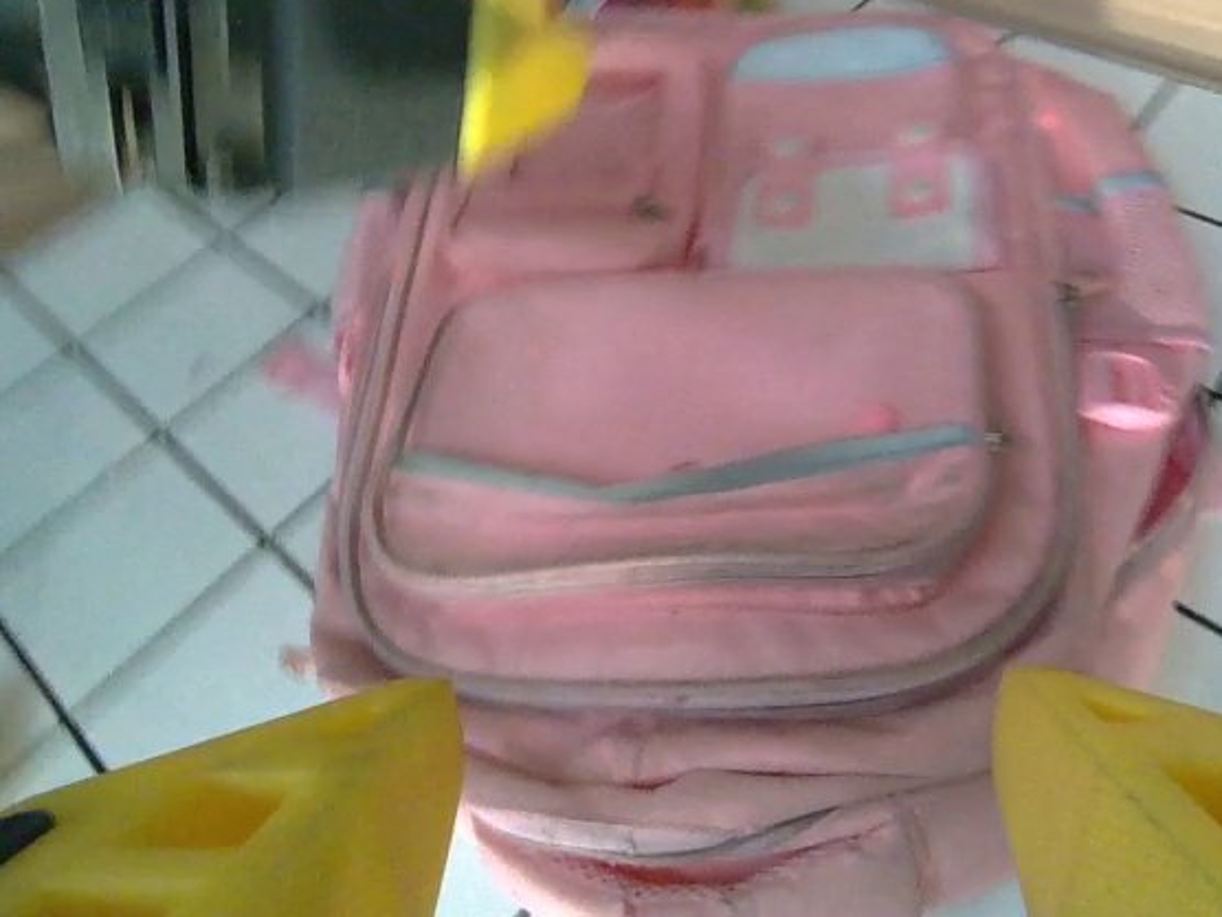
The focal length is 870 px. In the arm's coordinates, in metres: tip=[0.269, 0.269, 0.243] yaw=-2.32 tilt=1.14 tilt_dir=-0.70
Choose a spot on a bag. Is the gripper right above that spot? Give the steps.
Bag: at (774, 412)
Spot straight below the gripper: below the image
Offset right in the image: about 0.004 m
Offset up in the image: about 0.165 m
Image right, in the arm's axes = (cos(yaw), sin(yaw)) = (cos(-2.32), sin(-2.32)) = (-0.681, -0.732)
Image up, in the arm's axes = (-sin(yaw), cos(yaw)) = (0.732, -0.681)
Move = offset right * image right + offset up * image up = 0.004 * (-0.681, -0.732) + 0.165 * (0.732, -0.681) = (0.118, -0.115) m
Goal = tip + move = (0.269, 0.269) + (0.118, -0.115) = (0.387, 0.154) m
Distance to move = sqrt(0.118^2 + (-0.115)^2) = 0.165 m
Lined up (within 0.02 m)? 0.165 >= 0.02, so no
